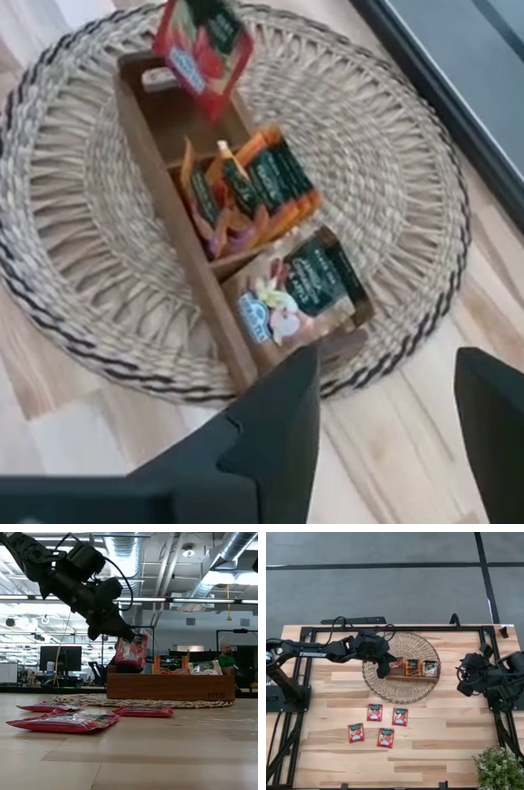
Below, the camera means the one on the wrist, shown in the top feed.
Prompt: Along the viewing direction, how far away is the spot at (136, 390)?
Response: Close to 34.4 cm.

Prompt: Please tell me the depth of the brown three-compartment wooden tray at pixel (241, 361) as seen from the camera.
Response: 31.0 cm.

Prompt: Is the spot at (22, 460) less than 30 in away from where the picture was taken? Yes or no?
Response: Yes

